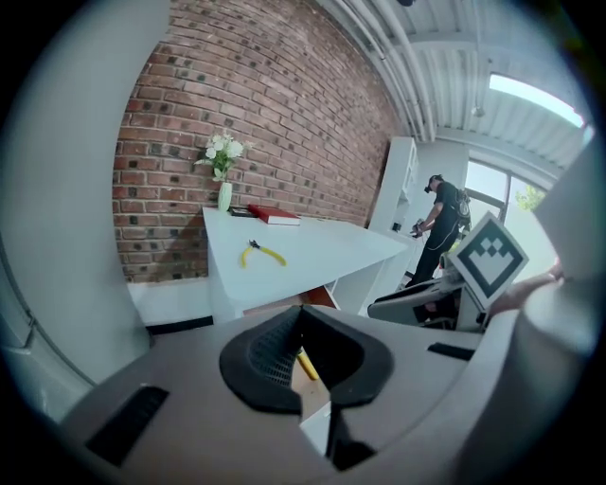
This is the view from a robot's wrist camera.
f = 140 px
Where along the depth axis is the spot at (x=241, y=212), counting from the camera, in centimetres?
approx. 56.7cm
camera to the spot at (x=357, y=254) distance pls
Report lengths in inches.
approx. 18.1in
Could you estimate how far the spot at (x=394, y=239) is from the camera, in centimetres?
approx. 141.9cm
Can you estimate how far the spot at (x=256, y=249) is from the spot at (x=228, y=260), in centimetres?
approx. 7.8cm
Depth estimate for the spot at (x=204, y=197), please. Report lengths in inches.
approx. 21.8in
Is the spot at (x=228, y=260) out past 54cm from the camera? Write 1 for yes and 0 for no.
0
